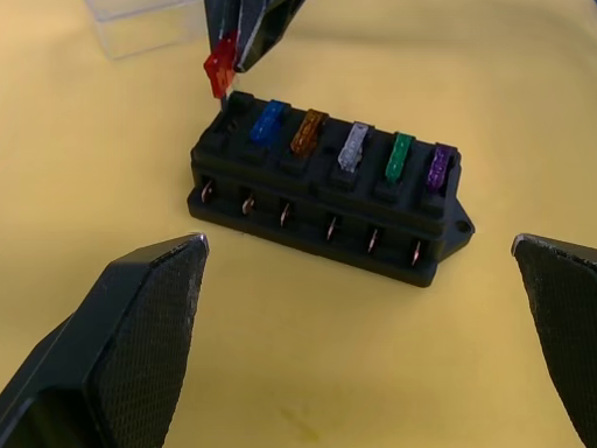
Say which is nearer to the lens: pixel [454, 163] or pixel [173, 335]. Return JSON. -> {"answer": "pixel [173, 335]"}
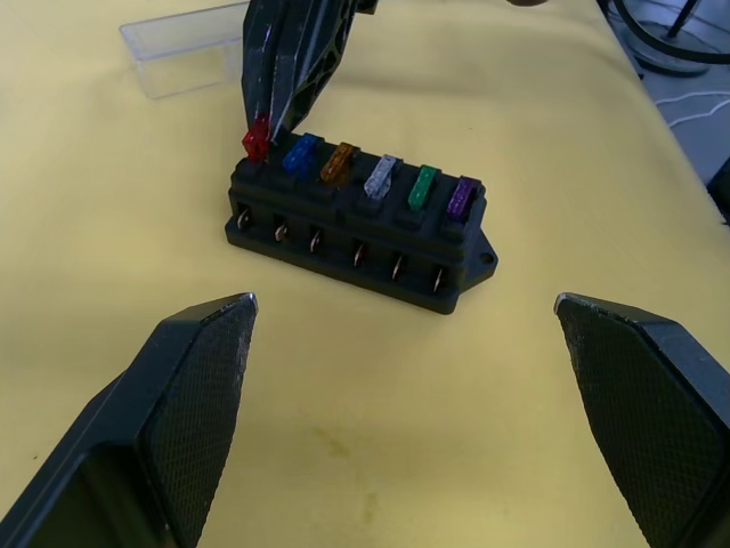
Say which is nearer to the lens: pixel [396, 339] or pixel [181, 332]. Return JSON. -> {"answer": "pixel [181, 332]"}
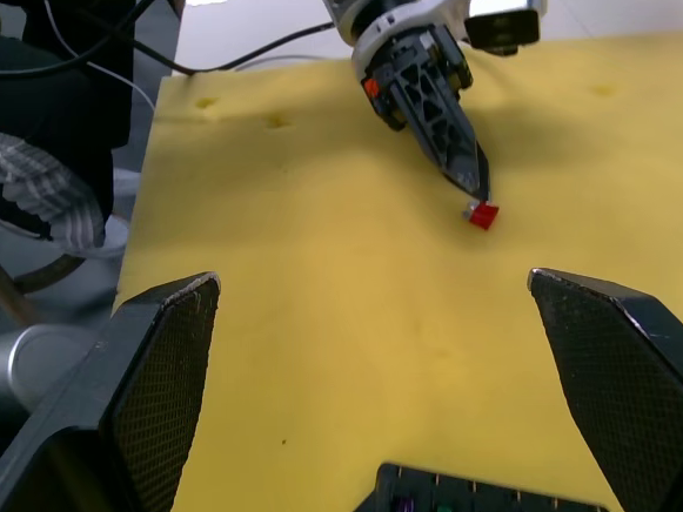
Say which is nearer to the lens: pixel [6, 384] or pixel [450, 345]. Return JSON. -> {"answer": "pixel [450, 345]"}
